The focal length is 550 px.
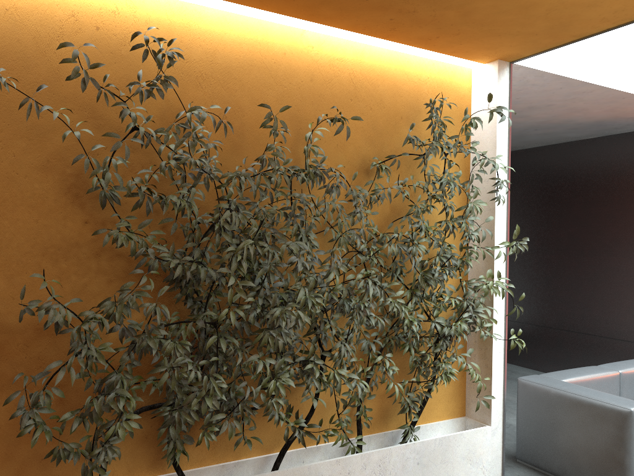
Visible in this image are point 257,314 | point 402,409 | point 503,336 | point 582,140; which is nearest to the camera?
point 257,314

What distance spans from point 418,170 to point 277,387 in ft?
5.96

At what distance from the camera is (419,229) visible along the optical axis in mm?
3874

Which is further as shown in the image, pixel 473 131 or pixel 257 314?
pixel 473 131

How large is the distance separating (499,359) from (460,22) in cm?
230

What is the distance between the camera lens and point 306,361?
3128 mm

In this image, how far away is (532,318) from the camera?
7417 mm

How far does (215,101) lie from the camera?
312 centimetres

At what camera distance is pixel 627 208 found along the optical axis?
20.7ft

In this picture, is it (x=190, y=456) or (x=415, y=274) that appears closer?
(x=190, y=456)

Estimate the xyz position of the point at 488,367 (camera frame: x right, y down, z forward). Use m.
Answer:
(1.23, 0.93, 3.92)

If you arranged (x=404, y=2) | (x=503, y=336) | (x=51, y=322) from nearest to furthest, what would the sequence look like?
(x=51, y=322) < (x=404, y=2) < (x=503, y=336)

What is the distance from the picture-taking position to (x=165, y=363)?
2728 millimetres

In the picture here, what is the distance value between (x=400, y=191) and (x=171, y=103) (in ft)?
4.83

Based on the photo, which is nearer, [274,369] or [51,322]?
[51,322]

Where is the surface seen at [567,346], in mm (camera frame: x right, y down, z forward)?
(3172, 1369, 6955)

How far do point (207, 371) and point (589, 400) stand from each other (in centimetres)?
258

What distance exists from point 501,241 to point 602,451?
1527 millimetres

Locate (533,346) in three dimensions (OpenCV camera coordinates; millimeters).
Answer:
(2916, 1456, 7400)

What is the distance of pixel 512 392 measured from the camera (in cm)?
625

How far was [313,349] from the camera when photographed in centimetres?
302

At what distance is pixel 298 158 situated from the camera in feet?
11.1

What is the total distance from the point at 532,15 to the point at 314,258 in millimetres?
1869
